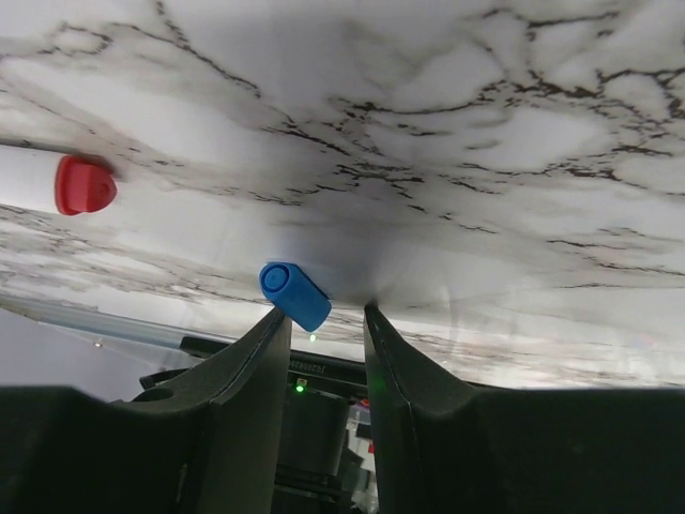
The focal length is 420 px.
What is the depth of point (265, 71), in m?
0.06
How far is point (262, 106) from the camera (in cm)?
6.5
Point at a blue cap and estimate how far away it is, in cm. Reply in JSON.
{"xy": [294, 297], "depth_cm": 12.6}
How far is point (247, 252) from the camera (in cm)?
12.4
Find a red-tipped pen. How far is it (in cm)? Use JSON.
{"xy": [54, 180], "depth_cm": 8.8}
